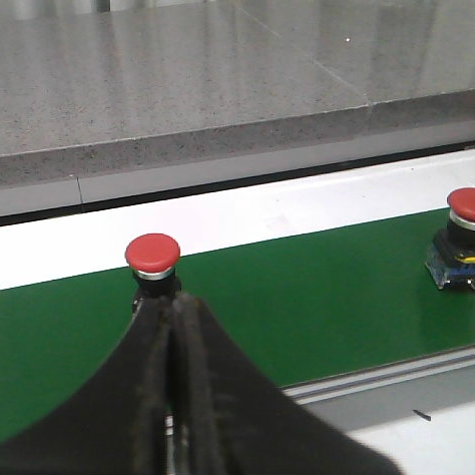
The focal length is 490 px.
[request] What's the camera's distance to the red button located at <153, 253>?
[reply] ~32.0 cm
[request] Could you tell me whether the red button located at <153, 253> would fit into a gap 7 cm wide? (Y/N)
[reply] Y
